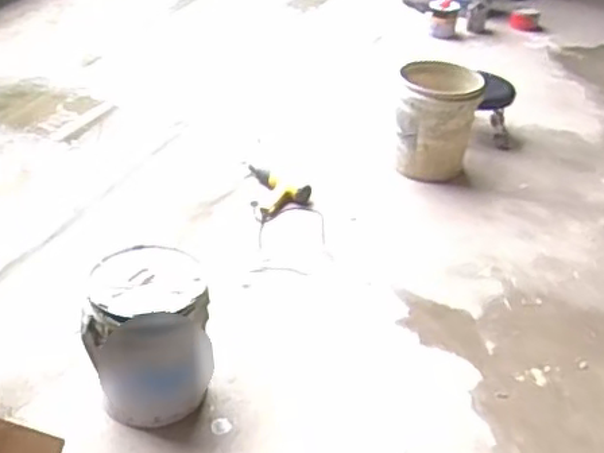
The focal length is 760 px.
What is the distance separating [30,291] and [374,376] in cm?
101.2

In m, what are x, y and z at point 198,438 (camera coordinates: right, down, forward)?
(-0.237, 0.489, 1.752)

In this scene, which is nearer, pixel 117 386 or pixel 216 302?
pixel 117 386

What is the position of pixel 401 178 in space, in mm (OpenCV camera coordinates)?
(369, -178, 2826)

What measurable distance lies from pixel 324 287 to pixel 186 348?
2.125 feet

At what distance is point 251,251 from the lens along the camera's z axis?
7.686ft

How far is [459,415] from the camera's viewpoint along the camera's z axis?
1.870 meters

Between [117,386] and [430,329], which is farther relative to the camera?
[430,329]

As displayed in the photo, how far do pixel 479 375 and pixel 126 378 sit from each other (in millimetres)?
885

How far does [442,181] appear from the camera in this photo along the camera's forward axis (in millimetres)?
2787

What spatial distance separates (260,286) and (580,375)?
89.9 cm

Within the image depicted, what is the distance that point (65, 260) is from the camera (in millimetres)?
2270

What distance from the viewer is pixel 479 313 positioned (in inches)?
85.43

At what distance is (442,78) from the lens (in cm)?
264.2

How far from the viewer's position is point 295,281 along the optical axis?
2.257 metres

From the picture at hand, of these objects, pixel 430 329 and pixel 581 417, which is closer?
pixel 581 417

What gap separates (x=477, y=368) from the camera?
1982 mm

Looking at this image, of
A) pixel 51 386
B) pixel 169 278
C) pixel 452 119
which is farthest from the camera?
pixel 452 119

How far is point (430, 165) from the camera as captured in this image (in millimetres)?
2727

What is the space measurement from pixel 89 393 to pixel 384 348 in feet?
2.537

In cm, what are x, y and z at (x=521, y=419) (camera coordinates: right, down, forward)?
(52.6, 46.5, 182.2)

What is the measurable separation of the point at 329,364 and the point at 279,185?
831 mm

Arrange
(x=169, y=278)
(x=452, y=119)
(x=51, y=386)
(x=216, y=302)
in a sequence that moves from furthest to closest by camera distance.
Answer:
(x=452, y=119) → (x=216, y=302) → (x=51, y=386) → (x=169, y=278)
